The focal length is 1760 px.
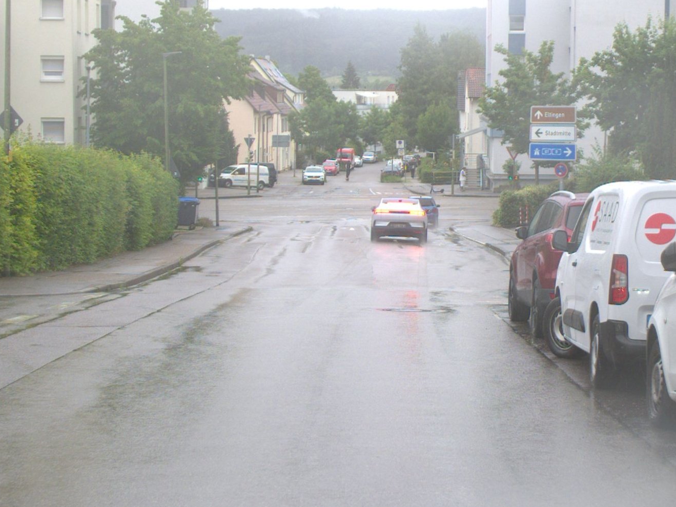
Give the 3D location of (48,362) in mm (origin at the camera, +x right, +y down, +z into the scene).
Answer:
(-2825, 1059, 17204)

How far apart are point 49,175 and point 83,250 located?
3.59 m

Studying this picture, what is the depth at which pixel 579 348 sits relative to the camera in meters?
17.7

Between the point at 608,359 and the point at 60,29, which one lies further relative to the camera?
the point at 60,29

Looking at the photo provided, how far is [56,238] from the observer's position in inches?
1362

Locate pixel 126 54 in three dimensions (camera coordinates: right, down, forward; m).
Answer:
(-9.49, -8.90, 78.99)

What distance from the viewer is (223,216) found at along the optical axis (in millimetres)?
78998

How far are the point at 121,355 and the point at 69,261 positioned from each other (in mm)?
18691

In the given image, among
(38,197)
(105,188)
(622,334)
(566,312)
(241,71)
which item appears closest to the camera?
(622,334)

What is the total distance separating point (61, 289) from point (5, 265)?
89.6 inches

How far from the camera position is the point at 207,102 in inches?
2974

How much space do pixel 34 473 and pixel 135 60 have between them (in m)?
69.4

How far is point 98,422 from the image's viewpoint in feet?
41.5

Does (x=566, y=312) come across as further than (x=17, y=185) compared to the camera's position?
No

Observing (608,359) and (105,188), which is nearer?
(608,359)

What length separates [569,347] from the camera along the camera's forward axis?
17.7 metres

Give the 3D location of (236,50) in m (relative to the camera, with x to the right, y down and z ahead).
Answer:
(-4.42, -8.75, 76.19)

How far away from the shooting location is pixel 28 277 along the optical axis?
32045mm

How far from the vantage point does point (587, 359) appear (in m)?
14.4

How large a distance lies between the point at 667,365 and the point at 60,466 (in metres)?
4.60

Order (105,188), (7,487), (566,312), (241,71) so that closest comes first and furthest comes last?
(7,487)
(566,312)
(105,188)
(241,71)

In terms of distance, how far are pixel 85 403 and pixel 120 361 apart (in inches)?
128

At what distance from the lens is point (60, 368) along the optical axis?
53.5 ft
